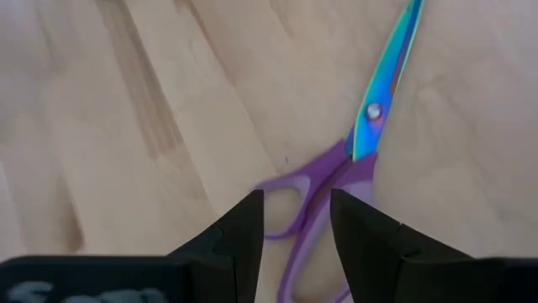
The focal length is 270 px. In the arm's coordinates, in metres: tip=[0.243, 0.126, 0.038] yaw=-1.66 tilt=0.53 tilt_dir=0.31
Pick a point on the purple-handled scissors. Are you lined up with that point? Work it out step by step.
Purple-handled scissors: pixel (337, 182)
Going straight down, the gripper lands at: (308, 196)
Offset right in the picture ≈ 0.017 m
Offset up in the picture ≈ 0.008 m
Picture right, in the arm's axes = (cos(yaw), sin(yaw)) = (cos(-1.66), sin(-1.66)) = (-0.089, -0.996)
Picture up, in the arm's axes = (-sin(yaw), cos(yaw)) = (0.996, -0.089)
Move = offset right × picture right + offset up × picture up = 0.017 × (-0.089, -0.996) + 0.008 × (0.996, -0.089) = (0.006, -0.018) m
Target = tip + move = (0.243, 0.126) + (0.006, -0.018) = (0.249, 0.108) m
Distance to move = √(0.006² + (-0.018)²) = 0.019 m
Lined up (within 0.02 m)? 0.019 < 0.02, so yes
